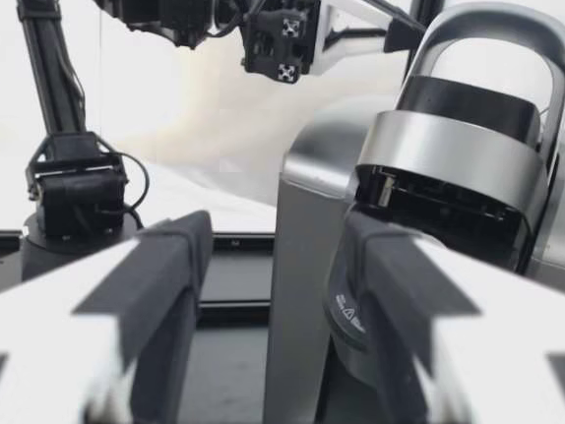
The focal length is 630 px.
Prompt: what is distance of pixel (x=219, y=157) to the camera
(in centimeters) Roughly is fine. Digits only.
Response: 98

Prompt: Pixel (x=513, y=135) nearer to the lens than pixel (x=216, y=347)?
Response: yes

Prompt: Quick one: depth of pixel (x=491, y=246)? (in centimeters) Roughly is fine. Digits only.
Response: 35

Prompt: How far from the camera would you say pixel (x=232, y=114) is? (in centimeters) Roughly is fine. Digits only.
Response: 95

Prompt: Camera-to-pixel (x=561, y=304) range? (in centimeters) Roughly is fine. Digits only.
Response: 7

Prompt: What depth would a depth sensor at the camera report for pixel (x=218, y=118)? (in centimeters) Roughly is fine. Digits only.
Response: 95

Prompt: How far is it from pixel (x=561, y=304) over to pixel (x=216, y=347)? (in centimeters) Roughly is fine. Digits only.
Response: 62

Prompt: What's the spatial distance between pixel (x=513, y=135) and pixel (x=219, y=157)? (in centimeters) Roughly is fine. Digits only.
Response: 68

